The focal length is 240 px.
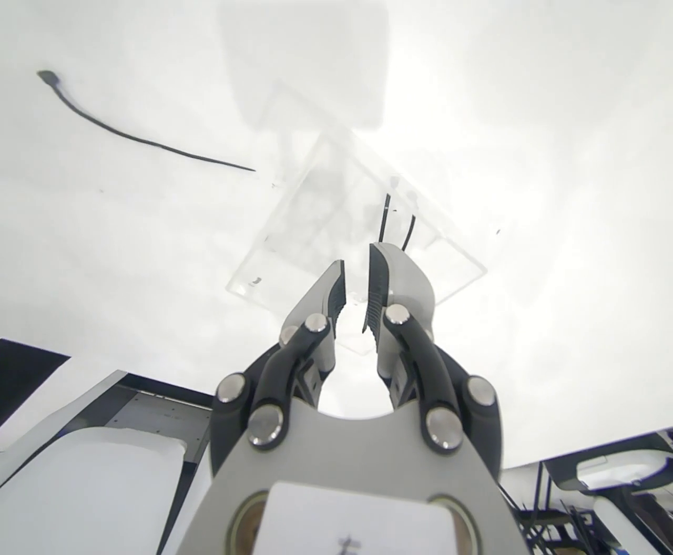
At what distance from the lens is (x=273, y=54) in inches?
3.90

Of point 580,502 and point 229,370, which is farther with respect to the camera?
point 580,502

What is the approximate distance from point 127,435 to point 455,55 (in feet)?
1.614

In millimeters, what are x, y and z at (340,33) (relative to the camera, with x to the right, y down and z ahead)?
(-6, -92, 95)

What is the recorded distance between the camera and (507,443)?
0.342m

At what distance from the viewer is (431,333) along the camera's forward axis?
8.0 centimetres

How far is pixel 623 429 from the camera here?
1.006ft

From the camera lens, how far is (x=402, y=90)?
10.5cm

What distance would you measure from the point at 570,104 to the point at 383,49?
0.088m

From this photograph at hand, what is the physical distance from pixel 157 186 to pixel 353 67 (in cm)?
12.4

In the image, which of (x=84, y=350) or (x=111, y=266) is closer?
(x=111, y=266)

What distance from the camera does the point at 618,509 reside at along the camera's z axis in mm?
1591

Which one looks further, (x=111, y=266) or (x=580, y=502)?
(x=580, y=502)

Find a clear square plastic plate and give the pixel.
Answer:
(293, 237)

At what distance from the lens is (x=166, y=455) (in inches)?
11.83

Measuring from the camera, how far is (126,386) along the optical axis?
531 mm

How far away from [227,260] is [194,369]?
166mm

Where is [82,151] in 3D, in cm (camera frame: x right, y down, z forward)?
(-14.4, -5.7, 12.3)
